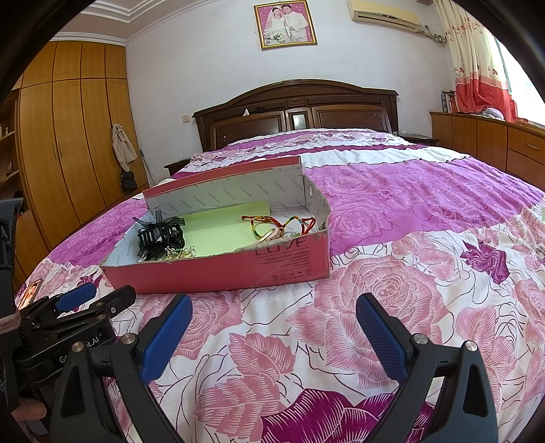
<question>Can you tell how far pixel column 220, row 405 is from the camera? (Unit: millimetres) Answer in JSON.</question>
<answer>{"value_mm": 97}</answer>
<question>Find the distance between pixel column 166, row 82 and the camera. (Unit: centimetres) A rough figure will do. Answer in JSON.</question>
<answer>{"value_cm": 161}</answer>
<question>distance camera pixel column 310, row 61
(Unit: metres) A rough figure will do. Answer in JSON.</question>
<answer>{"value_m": 1.45}</answer>
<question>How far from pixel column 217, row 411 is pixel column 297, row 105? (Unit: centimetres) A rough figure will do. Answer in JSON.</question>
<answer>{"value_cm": 210}</answer>
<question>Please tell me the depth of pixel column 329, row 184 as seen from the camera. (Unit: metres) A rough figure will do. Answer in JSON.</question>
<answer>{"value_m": 0.40}</answer>
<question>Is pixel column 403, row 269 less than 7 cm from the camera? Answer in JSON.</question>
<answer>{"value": false}</answer>
